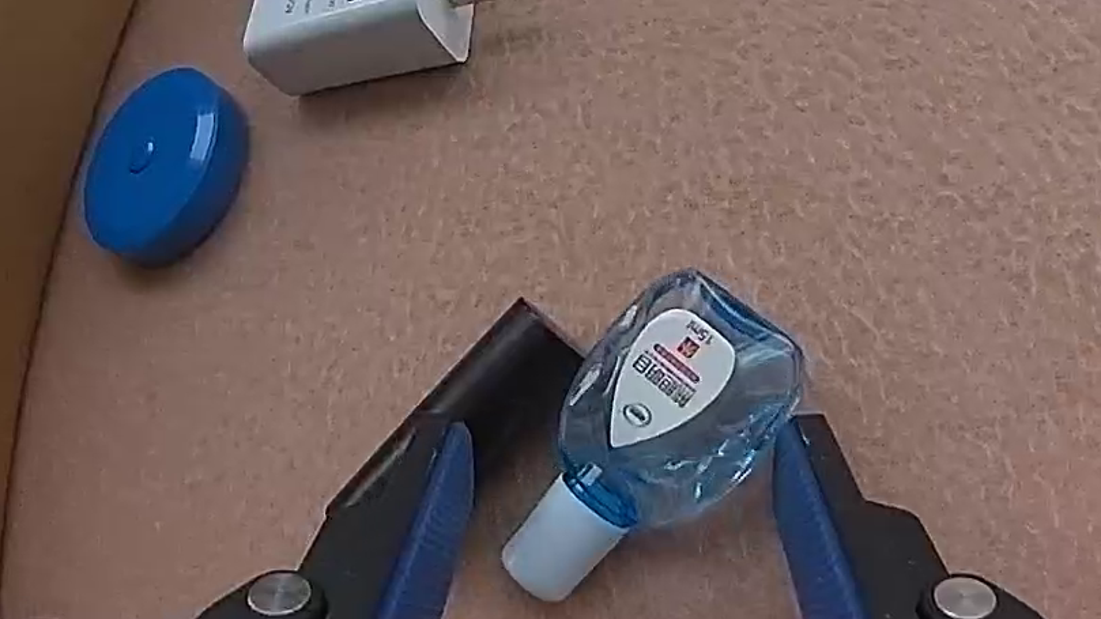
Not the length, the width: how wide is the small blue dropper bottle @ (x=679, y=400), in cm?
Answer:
2.7 cm.
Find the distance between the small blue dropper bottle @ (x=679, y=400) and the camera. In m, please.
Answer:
0.114 m.
